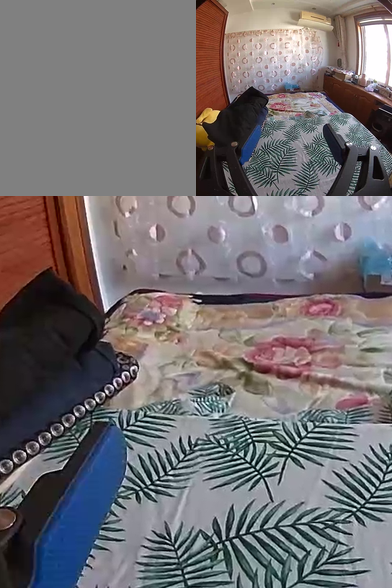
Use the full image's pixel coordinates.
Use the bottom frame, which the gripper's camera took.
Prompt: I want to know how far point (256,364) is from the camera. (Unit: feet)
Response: 4

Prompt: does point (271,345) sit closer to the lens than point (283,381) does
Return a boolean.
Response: False

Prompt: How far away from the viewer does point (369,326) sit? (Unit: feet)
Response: 4

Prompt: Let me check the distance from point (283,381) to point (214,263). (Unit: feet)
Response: 5

